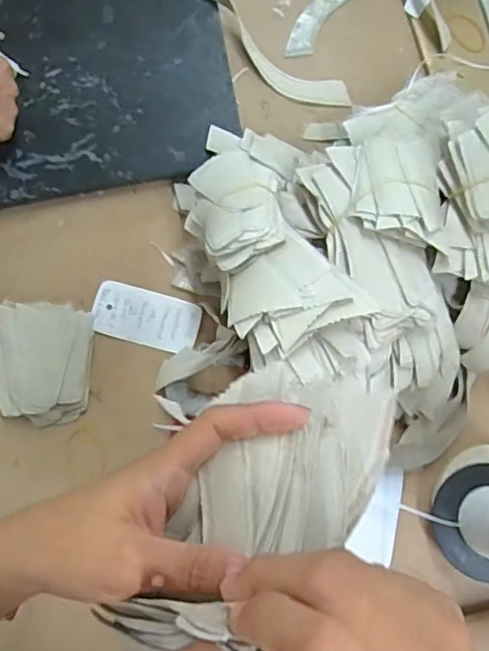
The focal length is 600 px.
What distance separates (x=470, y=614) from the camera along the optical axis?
1.709 ft

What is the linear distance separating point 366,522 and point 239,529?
312mm

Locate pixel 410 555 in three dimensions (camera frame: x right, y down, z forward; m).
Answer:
(0.149, 0.207, 0.544)

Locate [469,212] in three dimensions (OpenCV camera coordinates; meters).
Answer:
(0.190, -0.095, 0.504)

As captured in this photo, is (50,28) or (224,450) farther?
(50,28)

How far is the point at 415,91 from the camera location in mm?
579

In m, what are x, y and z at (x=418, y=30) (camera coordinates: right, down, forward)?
(0.186, -0.315, 0.632)

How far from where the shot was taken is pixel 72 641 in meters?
0.548

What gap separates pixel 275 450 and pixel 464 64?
54.4 centimetres

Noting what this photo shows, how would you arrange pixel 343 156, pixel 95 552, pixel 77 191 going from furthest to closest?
pixel 77 191 → pixel 343 156 → pixel 95 552

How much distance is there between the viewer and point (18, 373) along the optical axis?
55.0cm

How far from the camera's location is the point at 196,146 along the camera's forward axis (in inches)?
23.22

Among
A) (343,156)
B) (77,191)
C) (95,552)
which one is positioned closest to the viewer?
(95,552)

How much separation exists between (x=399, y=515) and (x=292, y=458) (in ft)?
1.056

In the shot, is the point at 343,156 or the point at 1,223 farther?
the point at 1,223

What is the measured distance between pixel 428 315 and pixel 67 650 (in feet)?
1.429

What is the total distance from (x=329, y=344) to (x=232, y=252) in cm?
10.4

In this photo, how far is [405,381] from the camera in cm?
50.5

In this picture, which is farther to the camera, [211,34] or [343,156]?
[211,34]

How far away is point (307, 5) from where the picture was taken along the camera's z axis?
0.640m

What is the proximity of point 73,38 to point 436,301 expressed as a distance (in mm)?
447

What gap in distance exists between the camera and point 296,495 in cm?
26.7

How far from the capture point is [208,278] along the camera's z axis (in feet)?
1.897
